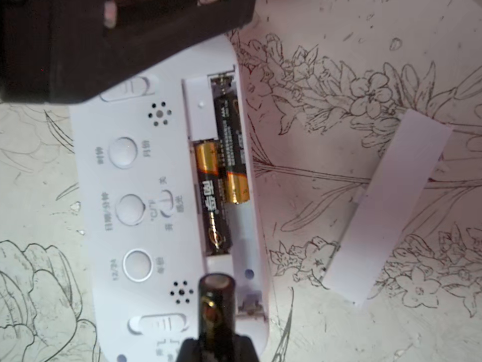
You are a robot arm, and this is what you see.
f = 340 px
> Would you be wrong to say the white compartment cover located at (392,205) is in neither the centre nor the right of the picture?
yes
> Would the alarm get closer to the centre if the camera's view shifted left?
yes
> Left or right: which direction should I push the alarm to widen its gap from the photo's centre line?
left
